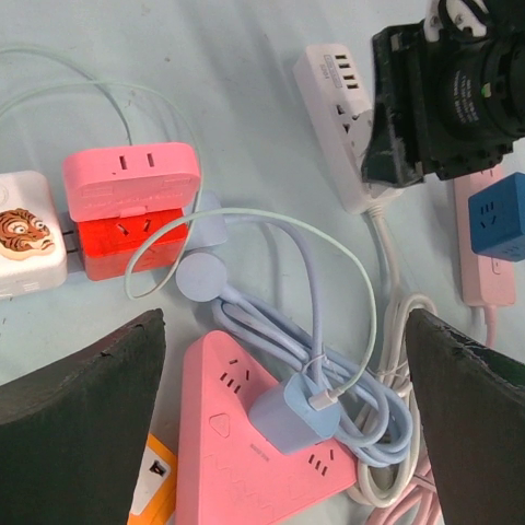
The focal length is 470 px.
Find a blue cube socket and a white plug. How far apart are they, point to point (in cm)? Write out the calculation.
Blue cube socket: at (520, 229), depth ≈ 39.7 cm
White plug: at (336, 97), depth ≈ 42.9 cm
Difference across the image ≈ 19.5 cm
Depth difference = 42.9 - 39.7 = 3.2 cm
Straight-line distance = sqrt(difference across the image^2 + depth difference^2) = sqrt(19.5^2 + 3.2^2) = 19.8 cm
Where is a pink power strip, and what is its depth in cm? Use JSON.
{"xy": [246, 483], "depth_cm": 28.8}
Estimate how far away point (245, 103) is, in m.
0.43
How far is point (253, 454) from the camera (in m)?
0.30
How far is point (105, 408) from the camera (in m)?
0.10
